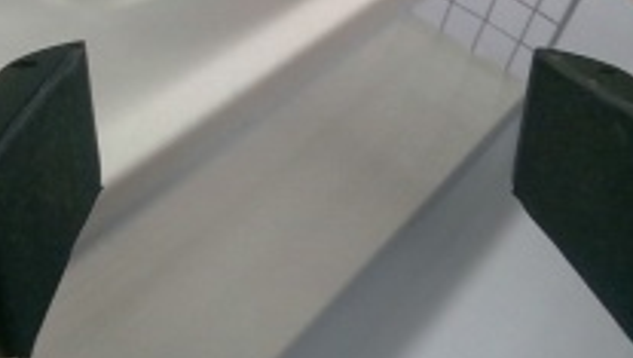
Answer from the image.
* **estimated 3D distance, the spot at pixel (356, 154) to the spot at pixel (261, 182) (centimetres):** 6
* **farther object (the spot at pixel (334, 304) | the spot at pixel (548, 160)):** spot at pixel (334, 304)
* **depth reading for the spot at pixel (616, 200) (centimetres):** 9
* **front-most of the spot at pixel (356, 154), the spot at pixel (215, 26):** spot at pixel (215, 26)
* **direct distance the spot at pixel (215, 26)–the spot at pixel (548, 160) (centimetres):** 9
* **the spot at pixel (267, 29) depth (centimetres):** 15
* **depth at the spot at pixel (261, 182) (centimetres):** 35
